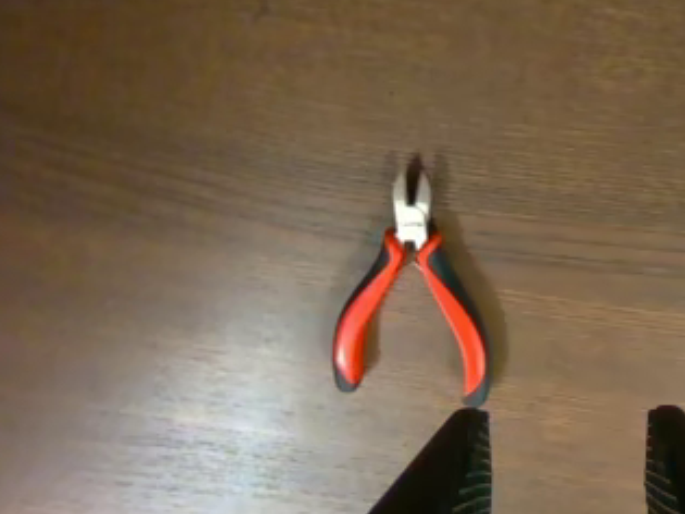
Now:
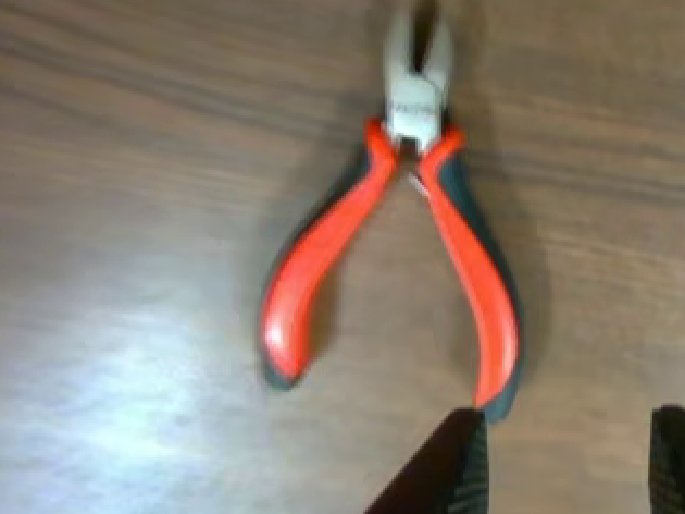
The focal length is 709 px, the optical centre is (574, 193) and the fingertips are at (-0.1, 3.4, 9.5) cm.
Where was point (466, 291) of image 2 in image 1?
[452, 328]
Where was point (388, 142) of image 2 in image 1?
[398, 244]
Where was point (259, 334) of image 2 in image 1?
[333, 358]
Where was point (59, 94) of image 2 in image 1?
[211, 224]
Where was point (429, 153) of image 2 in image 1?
[422, 248]
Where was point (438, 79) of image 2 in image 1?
[423, 207]
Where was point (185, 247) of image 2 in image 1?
[287, 307]
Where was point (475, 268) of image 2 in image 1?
[456, 314]
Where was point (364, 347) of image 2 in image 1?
[396, 363]
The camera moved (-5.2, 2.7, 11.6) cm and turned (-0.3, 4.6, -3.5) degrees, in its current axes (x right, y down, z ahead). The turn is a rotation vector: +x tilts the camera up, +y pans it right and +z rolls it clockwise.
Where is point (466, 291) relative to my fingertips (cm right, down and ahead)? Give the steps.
Same point in image 1: (452, 328)
Lens distortion: small
With the camera's turn undone = (452, 328) rotated by (0.3, -4.6, 3.5) degrees = (385, 317)
Shift in x = 385 - 466 = -81 px
Pixels from centre = 385 - 574 = -189 px
Depth = (focal length * move right - pixels from centre * move ahead) / shift = (709 * (-5.2) - (-189) * 11.6) / (-81) = (-3686.8 - (-2192.4)) / (-81) = -1494.4 / (-81) = 18.4 cm
Right of the camera = (x - centre x) * depth / focal length = (466 - 574) * 18.4 / 709 = -2.8 cm
Down from the camera = (y - centre y) * depth / focal length = (291 - 193) * 18.4 / 709 = 2.5 cm
From the fingertips = (right, down, depth) - fingertips = (-2.8, 2.5, 18.4) - (-0.1, 3.4, 9.5) = (-2.7, -0.9, 8.9) cm
Between the fingers? no
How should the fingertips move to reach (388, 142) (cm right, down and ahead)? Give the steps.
Same point in image 1: (398, 244)
Lens distortion: small
With the camera's turn undone = (398, 244) rotated by (0.3, -4.6, 3.5) degrees = (334, 229)
Shift in y = 229 - 142 = 87 px
Pixels from centre = 229 - 193 = 36 px
Depth = (focal length * move down - pixels from centre * move ahead) / shift = (709 * 2.7 - 36 * 11.6) / 87 = (1914.3 - 417.6) / 87 = 1496.7 / 87 = 17.2 cm
Right of the camera = (x - centre x) * depth / focal length = (388 - 574) * 17.2 / 709 = -4.5 cm
Down from the camera = (y - centre y) * depth / focal length = (142 - 193) * 17.2 / 709 = -1.2 cm
From the fingertips = (right, down, depth) - fingertips = (-4.5, -1.2, 17.2) - (-0.1, 3.4, 9.5) = (-4.4, -4.6, 7.7) cm
Between the fingers? no
